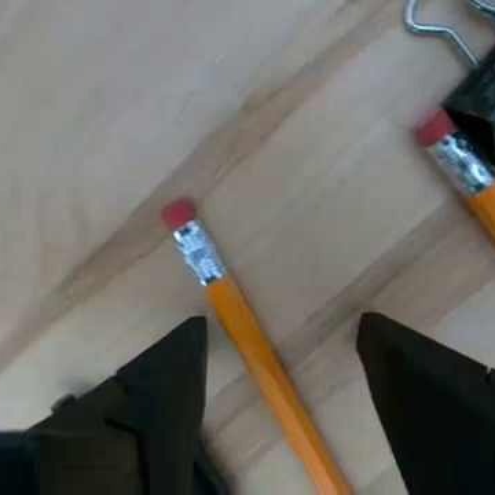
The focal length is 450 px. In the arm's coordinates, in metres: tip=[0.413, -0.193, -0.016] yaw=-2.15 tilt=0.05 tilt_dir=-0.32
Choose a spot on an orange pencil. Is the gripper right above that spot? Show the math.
Orange pencil: at (237, 310)
Where the gripper would land: (282, 329)
Offset right in the image ~ -0.011 m
Offset up in the image ~ 0.012 m
Image right, in the arm's axes = (cos(yaw), sin(yaw)) = (cos(-2.15), sin(-2.15)) = (-0.547, -0.837)
Image up, in the arm's axes = (-sin(yaw), cos(yaw)) = (0.837, -0.547)
Move = offset right * image right + offset up * image up = -0.011 * (-0.547, -0.837) + 0.012 * (0.837, -0.547) = (0.016, 0.003) m
Goal = tip + move = (0.413, -0.193) + (0.016, 0.003) = (0.429, -0.190) m
Distance to move = sqrt(0.016**2 + 0.003**2) = 0.016 m
Lined up (within 0.02 m)? 0.016 < 0.02, so yes
